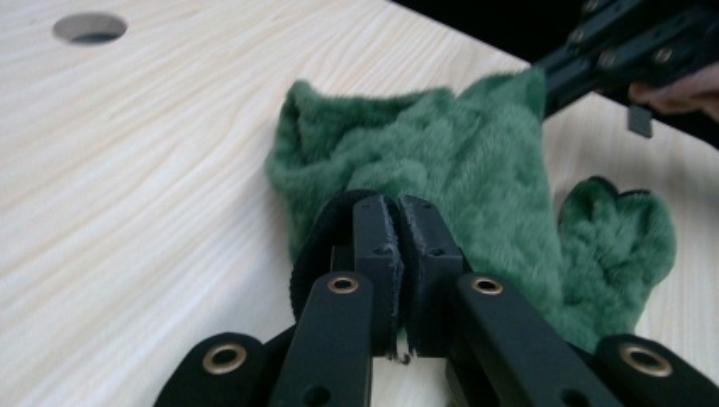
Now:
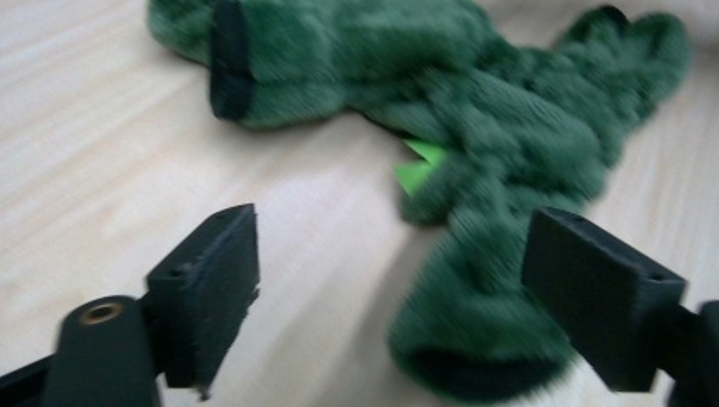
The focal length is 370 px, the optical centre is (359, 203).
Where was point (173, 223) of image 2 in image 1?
out of view
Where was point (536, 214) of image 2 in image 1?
on the gripper
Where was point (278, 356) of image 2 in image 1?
out of view
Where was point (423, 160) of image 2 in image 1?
hidden
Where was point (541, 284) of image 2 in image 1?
on the gripper
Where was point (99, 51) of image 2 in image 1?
[124, 248]
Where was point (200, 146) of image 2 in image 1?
hidden
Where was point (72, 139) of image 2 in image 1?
[105, 371]
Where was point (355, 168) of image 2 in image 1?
[392, 379]
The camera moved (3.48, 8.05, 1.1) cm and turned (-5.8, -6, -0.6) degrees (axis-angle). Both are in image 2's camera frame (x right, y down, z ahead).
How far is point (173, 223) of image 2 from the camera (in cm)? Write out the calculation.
Match in image 1: out of view, so can't triangulate
Depth by eye ≈ 14.4 cm
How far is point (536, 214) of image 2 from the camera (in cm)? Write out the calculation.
Match in image 1: it moves with the camera, so can't triangulate
Depth by eye ≈ 9.0 cm
